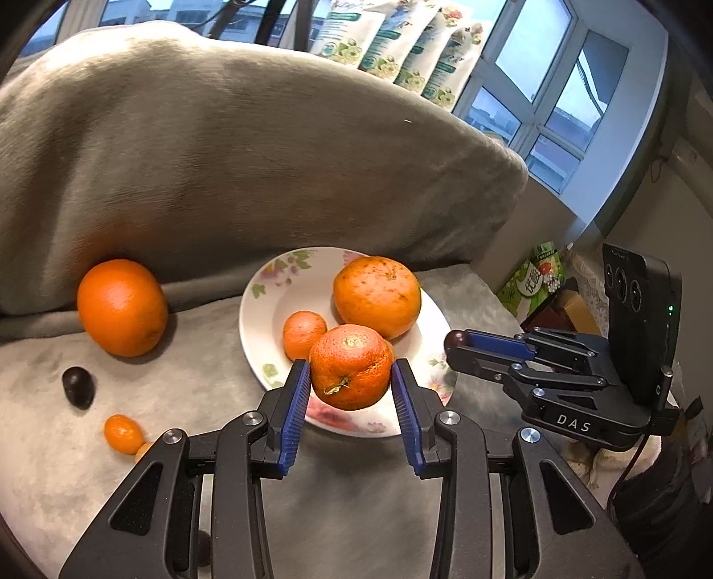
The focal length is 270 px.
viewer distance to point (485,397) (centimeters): 23.3
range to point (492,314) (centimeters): 33.6
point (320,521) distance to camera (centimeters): 12.3
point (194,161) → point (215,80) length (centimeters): 4.7
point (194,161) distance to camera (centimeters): 12.0
